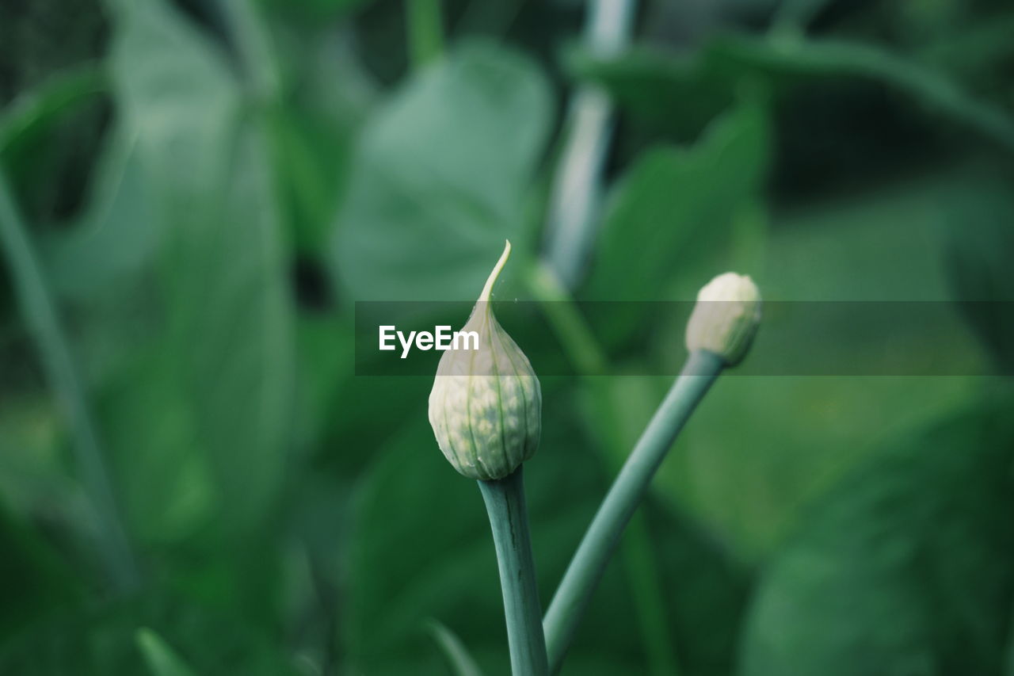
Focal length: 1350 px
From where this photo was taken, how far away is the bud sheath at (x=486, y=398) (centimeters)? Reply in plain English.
I'd say 24.4cm.
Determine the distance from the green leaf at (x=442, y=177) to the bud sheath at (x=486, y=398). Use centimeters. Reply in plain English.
Just about 24.9cm.
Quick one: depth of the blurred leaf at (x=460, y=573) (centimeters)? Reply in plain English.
About 42.3cm.
